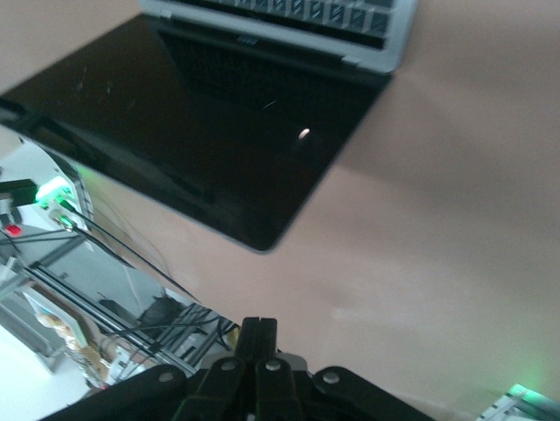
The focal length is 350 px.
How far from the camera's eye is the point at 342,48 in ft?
1.013

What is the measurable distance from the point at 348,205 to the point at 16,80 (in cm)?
65.7

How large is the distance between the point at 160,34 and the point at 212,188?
0.232m

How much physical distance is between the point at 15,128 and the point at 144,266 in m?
0.609

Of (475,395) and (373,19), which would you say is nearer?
(373,19)

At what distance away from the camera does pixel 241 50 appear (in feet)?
1.107

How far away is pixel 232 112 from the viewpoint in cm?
27.5

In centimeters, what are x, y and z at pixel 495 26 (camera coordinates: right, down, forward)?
(15.7, -13.3, 25.2)

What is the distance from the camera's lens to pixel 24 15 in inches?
20.83

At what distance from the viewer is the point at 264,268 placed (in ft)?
1.895

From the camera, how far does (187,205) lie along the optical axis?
0.215 m

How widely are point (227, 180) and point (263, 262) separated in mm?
358

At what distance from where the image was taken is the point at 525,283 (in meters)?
0.353

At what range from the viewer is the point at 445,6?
0.260 metres

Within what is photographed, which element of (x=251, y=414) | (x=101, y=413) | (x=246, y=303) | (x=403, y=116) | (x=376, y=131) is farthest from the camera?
(x=246, y=303)

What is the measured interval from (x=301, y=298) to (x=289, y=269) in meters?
0.061

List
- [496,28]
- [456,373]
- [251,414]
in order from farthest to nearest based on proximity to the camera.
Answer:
[456,373] > [496,28] > [251,414]

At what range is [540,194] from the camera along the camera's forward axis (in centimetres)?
29.9

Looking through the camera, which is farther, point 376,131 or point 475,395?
point 475,395

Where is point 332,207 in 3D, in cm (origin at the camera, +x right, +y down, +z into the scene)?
(6.4, -0.3, 42.9)

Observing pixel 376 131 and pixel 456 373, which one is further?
pixel 456 373

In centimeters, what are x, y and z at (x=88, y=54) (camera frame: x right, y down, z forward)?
(-18.3, -14.9, 33.6)

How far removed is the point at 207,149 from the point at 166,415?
0.176 meters
